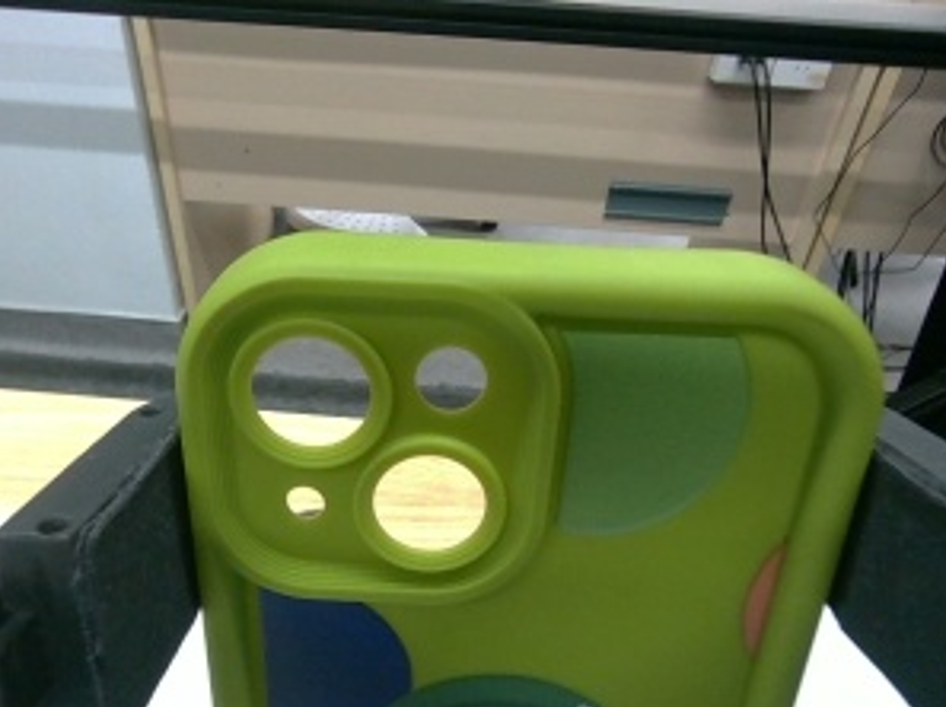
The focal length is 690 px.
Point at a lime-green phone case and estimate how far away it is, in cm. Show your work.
Pixel: (581, 635)
Opposite edges: (192, 498), (852, 498)
Apparent size = 852 − 192 = 660 px
True size ≈ 6.9 cm
Depth = focal length × true size / apparent size = 690 × 6.9 / 660 = 7.2 cm
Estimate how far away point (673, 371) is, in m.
0.066
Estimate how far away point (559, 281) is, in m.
0.064
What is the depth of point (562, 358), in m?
0.066
